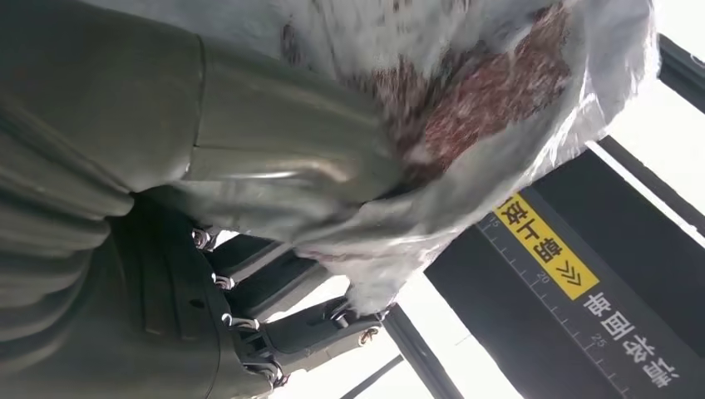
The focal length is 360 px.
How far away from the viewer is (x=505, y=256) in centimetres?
25.7

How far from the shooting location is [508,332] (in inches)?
9.73

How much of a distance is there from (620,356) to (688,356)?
34 millimetres

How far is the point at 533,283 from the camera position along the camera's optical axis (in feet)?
0.81

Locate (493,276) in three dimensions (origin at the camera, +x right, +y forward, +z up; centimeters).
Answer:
(10.2, 25.7, -5.2)

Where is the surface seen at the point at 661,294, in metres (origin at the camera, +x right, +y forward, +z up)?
(0.194, 0.222, -0.057)

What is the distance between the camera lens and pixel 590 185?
24.9 centimetres

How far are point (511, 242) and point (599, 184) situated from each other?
0.07 m

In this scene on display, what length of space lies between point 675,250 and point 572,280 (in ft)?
0.21

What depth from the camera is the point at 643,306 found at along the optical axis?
8.81 inches

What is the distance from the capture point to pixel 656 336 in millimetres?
219

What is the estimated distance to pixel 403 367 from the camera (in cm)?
262.3

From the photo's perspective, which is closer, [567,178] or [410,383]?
[567,178]

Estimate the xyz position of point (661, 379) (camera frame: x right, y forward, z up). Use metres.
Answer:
(0.186, 0.214, -0.106)

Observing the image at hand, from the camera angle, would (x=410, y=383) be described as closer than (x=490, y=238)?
No

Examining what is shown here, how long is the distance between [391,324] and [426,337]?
0.28m

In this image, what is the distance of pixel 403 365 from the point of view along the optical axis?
262.6 centimetres

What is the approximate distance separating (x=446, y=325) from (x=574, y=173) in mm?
2606

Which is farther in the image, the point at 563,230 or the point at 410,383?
the point at 410,383

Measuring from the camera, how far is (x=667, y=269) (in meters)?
0.22
